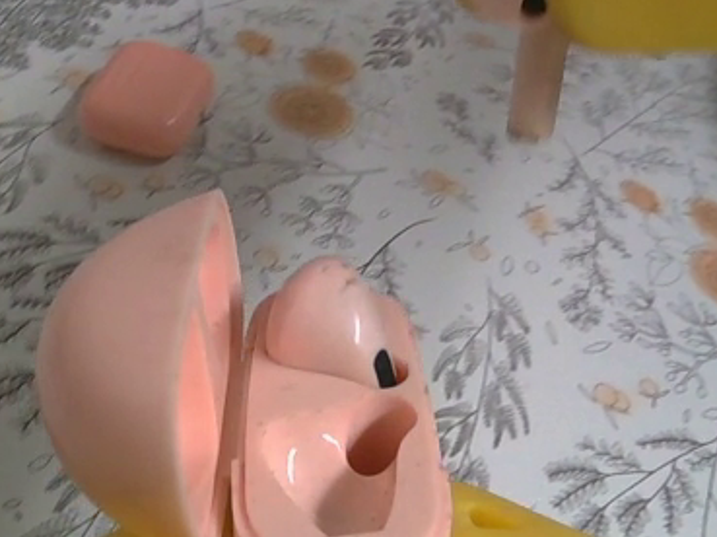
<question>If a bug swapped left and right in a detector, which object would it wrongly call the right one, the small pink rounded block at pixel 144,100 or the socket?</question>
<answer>The small pink rounded block</answer>
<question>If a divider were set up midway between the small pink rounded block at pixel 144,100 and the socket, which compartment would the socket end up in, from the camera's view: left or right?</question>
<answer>Right</answer>
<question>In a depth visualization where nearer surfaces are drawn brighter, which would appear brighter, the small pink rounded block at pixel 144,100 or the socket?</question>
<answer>The socket</answer>
